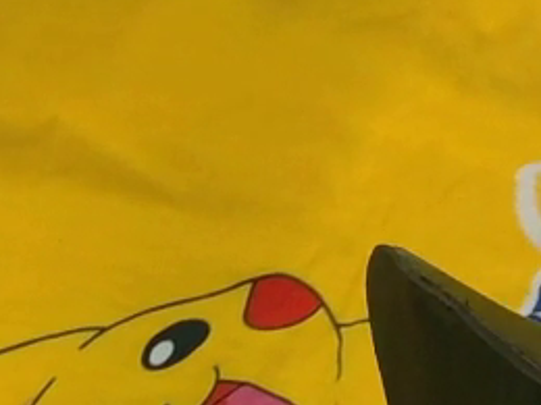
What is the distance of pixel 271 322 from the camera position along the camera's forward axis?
13.03 inches

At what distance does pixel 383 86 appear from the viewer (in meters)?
0.304

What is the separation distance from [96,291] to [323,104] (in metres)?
0.102

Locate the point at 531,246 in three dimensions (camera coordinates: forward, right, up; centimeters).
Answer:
(41.4, 12.2, -2.0)

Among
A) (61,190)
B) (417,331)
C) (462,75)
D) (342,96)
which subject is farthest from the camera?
(462,75)

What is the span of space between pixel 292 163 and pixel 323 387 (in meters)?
0.121

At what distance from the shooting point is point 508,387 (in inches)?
3.83

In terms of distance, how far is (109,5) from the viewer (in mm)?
226

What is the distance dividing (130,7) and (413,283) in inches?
5.38

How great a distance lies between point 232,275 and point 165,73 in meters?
0.090

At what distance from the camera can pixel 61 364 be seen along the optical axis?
279mm

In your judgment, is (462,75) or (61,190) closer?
(61,190)

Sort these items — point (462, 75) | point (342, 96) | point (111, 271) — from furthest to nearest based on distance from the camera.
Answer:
point (462, 75), point (342, 96), point (111, 271)

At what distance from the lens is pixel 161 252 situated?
0.281 metres

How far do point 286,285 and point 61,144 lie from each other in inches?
4.77

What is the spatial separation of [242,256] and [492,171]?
125mm

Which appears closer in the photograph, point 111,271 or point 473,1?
point 111,271

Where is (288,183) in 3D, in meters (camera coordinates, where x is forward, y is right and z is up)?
(0.300, 0.006, 0.007)

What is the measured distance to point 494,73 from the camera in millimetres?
336

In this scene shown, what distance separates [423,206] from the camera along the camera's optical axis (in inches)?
13.81

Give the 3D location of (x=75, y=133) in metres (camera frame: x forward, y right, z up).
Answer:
(0.239, -0.059, 0.021)

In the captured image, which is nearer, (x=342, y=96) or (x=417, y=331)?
(x=417, y=331)

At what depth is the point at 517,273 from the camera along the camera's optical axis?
0.418 meters
